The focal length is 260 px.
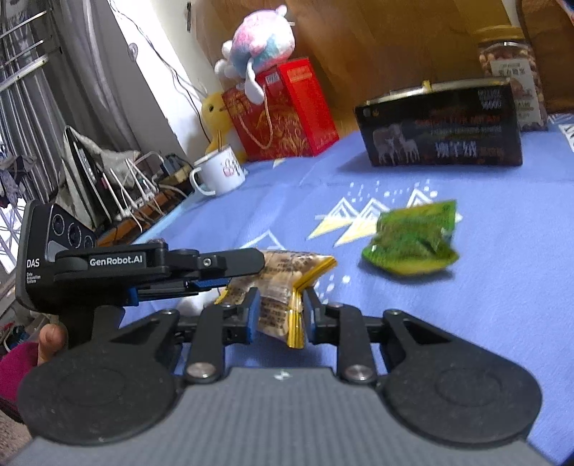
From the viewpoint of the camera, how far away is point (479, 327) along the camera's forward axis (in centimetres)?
10.0

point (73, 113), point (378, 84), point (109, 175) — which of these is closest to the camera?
point (378, 84)

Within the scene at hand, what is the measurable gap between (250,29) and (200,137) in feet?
1.66

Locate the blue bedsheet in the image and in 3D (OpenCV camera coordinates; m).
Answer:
(466, 323), at (0.098, 0.049, 0.107)

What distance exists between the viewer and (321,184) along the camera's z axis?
0.34 metres

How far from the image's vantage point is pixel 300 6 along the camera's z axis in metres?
0.41

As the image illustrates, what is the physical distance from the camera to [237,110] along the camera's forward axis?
0.56m

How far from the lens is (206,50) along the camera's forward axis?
65.5 cm

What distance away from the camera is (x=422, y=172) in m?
0.26

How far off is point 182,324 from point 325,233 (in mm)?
179

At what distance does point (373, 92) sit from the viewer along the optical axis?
0.47 m

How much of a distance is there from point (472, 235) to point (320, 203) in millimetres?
177

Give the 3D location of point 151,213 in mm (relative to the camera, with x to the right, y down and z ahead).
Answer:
(-418, -53, 800)

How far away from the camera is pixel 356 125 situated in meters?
0.53

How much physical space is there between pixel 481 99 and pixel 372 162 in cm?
17.2

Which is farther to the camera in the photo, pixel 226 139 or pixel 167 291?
pixel 226 139

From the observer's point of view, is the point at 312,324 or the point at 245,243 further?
the point at 245,243

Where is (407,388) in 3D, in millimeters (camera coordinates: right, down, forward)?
(28, 35, 46)
